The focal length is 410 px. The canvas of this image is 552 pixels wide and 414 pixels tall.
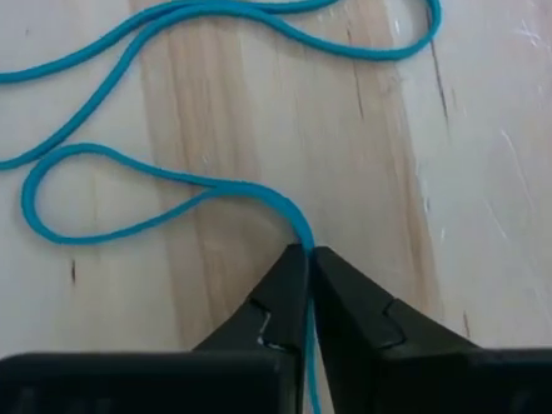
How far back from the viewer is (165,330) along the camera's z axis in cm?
11.0

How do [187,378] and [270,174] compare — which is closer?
[187,378]

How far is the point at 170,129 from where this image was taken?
0.374 feet

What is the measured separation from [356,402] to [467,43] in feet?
0.332

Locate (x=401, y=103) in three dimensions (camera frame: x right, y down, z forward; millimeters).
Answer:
(36, -29, 115)

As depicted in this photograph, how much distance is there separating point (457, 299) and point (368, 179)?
4.1 cm

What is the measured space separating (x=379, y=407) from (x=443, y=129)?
8.0cm

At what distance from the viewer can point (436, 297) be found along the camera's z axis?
0.111 metres

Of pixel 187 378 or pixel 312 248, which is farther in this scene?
pixel 312 248

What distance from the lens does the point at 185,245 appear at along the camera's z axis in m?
0.112

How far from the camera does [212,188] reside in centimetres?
11.3

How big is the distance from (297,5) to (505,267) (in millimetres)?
93

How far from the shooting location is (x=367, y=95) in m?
0.115

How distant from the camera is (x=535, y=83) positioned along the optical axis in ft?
0.376

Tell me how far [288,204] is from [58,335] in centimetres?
7.1

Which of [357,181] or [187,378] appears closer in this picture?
[187,378]

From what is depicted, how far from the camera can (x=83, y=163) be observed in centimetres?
11.3

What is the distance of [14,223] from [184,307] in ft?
0.170

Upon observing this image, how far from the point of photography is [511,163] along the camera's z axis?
0.113 metres

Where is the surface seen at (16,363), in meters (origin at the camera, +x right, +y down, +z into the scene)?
(-0.022, 0.013, 0.034)

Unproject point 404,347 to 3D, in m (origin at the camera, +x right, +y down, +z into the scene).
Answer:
(0.019, 0.021, 0.060)
